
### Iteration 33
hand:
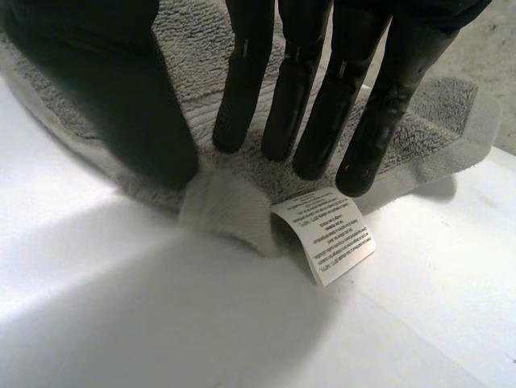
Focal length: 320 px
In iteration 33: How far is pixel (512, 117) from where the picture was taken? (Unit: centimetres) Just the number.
50.2

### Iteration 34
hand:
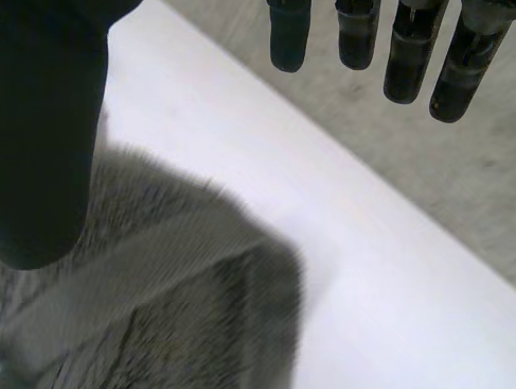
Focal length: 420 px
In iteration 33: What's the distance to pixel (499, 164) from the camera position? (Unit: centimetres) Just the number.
45.2
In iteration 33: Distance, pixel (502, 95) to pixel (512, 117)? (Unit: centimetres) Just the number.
3.8

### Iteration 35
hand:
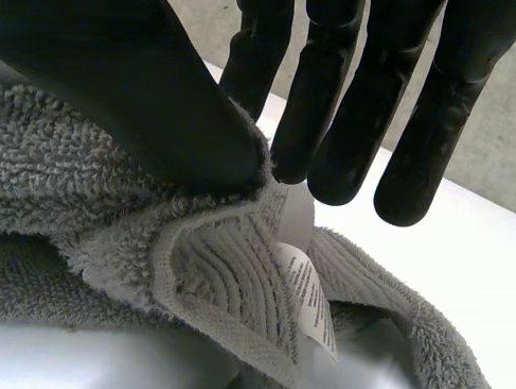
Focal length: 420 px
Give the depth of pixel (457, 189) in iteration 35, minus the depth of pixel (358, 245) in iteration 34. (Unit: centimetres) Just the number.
13.3

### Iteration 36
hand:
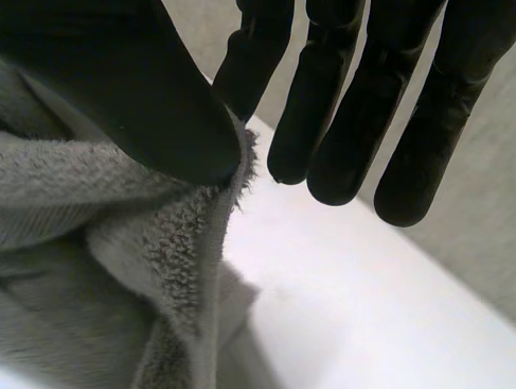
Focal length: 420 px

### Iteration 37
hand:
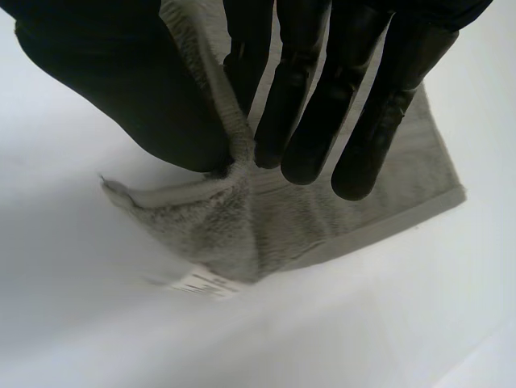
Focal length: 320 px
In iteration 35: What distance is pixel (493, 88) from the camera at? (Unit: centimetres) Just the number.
57.4

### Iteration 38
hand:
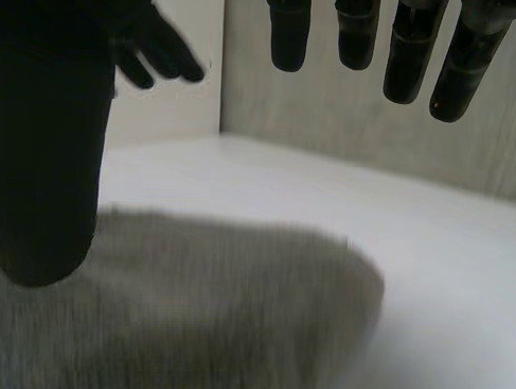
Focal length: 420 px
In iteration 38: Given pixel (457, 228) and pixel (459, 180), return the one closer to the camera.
pixel (457, 228)
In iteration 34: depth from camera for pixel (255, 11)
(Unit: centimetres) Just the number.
62.1
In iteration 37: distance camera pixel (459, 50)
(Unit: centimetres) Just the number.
55.5
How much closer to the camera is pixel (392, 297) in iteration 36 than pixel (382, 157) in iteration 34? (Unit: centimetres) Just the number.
8.3
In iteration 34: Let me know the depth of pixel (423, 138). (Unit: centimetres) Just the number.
56.5
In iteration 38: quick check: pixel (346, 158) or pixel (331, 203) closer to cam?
pixel (331, 203)
